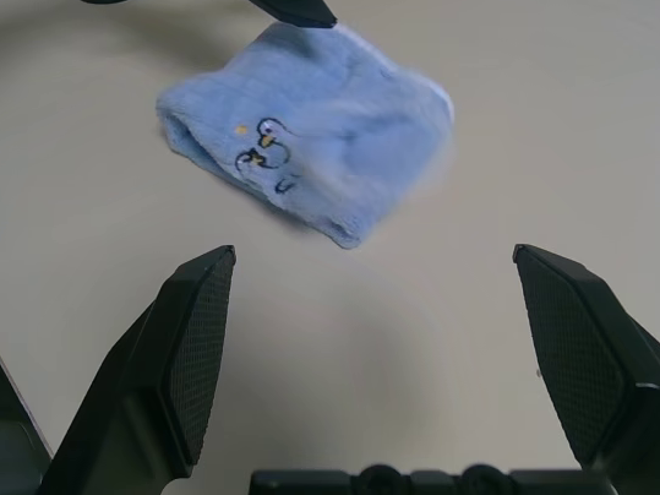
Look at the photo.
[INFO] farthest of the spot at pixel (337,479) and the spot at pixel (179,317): the spot at pixel (179,317)
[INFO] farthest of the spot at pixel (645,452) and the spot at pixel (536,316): the spot at pixel (536,316)
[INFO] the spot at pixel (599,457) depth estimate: 8.1 centimeters
